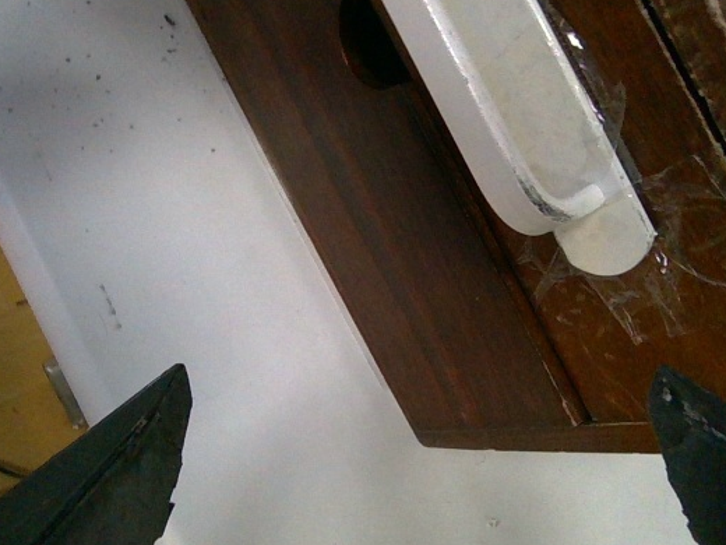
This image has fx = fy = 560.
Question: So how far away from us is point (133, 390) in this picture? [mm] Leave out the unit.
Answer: 240

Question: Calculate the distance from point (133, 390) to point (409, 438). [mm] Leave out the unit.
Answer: 146

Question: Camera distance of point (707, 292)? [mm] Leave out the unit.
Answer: 153

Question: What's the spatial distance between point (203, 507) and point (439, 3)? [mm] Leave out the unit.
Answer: 219

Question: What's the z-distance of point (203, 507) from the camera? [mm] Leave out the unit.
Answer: 243

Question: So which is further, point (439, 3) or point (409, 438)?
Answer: point (409, 438)

